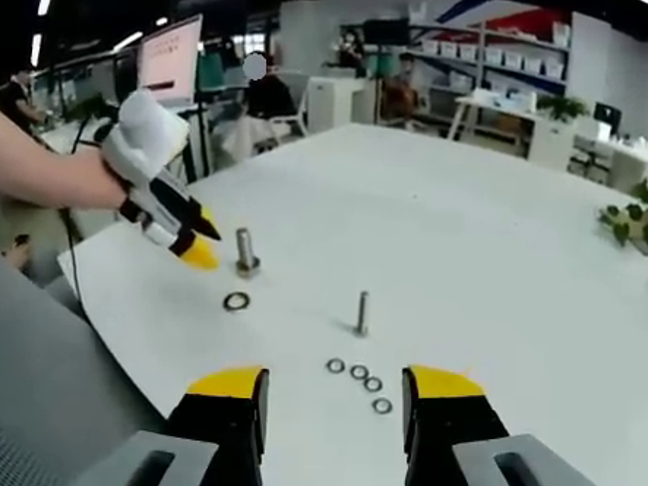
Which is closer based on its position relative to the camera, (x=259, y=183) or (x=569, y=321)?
(x=569, y=321)

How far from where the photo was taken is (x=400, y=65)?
3.889 metres

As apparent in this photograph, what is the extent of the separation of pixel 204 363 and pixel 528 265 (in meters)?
0.491

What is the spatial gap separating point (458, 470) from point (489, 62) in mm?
5637

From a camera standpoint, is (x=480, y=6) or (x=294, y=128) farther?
(x=480, y=6)

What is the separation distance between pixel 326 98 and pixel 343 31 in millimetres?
2896

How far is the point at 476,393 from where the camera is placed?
8.1 centimetres

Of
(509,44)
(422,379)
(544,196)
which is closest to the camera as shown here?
(422,379)

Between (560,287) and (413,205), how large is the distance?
33.1 cm

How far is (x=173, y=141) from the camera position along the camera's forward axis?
251 mm

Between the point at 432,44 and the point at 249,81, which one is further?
the point at 432,44

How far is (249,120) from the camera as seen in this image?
2.491 meters

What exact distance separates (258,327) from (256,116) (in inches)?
102.19

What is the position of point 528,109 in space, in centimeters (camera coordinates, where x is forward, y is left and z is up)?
(244.1, -210.0, 135.2)

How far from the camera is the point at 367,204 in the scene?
23.91 inches

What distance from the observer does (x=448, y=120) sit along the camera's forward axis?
4435 mm

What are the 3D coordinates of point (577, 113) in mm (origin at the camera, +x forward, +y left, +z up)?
(2075, -2495, 1249)

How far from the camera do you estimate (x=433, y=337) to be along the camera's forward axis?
12.87 inches

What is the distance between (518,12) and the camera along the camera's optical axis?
3.300 metres

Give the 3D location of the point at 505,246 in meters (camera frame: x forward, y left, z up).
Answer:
(0.473, -0.315, -0.008)

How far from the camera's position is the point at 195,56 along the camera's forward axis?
633 mm

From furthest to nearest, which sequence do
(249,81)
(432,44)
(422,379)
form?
(432,44) → (249,81) → (422,379)

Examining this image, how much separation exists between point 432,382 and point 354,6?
6.617m
